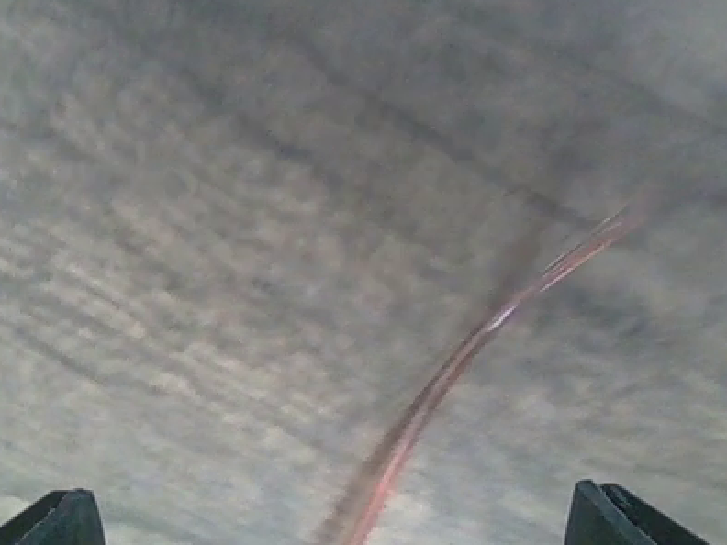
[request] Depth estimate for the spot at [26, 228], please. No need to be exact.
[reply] 17 centimetres
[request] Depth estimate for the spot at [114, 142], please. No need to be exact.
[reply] 17 centimetres
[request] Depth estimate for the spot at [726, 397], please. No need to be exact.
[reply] 17 centimetres
